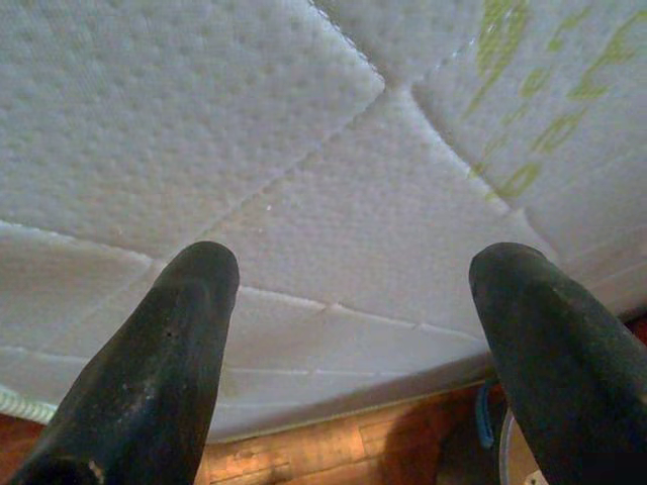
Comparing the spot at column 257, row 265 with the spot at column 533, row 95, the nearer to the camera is the spot at column 533, row 95.
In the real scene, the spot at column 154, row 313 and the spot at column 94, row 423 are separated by 1.8 cm, point to point.
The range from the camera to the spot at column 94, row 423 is 5.4 cm.
